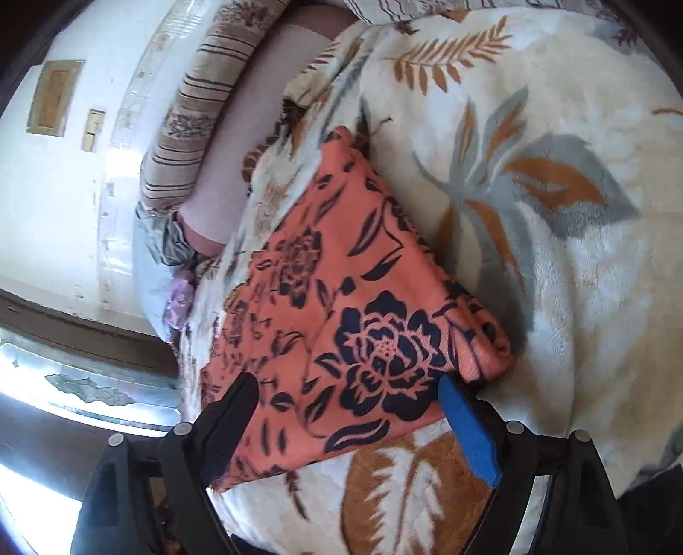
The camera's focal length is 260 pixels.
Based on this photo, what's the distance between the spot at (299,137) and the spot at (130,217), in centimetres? 88.9 centimetres
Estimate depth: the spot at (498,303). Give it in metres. 0.100 metres
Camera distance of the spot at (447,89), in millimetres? 145 millimetres
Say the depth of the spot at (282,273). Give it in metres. 0.243 metres
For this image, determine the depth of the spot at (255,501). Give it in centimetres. 22.9 centimetres
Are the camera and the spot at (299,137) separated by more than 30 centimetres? yes
